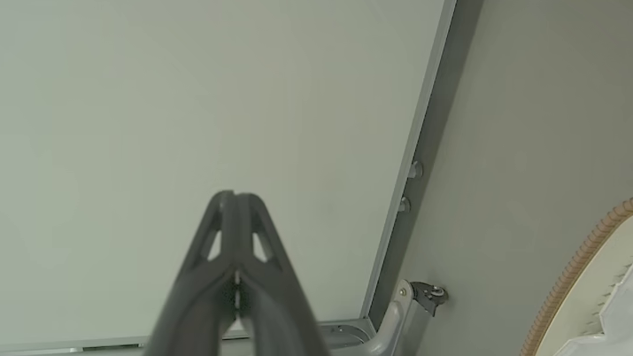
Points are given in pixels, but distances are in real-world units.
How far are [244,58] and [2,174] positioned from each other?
1.472 ft

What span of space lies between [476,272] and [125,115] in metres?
0.640

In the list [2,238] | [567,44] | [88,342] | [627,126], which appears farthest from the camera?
[88,342]

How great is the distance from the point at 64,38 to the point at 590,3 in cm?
68.6

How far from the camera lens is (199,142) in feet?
2.356

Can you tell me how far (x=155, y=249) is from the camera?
80.5cm

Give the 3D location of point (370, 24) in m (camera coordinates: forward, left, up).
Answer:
(0.696, -0.081, 0.237)

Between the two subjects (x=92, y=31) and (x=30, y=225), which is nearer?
(x=92, y=31)

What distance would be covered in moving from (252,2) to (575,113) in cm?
44.6

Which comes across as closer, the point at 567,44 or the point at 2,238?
the point at 567,44

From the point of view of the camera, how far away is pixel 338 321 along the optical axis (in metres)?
1.052

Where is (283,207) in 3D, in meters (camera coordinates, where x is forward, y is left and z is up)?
(0.837, 0.063, -0.057)

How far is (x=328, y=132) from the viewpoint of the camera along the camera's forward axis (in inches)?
30.66

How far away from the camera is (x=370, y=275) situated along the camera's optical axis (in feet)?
3.274

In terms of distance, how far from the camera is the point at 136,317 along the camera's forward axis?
0.879 metres

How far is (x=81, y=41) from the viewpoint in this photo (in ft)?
1.896

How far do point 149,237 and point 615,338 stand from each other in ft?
2.208

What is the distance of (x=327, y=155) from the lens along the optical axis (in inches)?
31.58

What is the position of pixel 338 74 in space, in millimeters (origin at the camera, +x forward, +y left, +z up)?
(725, -34, 168)

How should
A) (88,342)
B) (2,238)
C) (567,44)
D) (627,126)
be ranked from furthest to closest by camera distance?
(88,342) → (2,238) → (567,44) → (627,126)

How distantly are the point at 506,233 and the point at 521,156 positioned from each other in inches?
4.74

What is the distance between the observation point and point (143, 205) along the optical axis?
74.7cm

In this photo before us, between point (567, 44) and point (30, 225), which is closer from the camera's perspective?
point (567, 44)
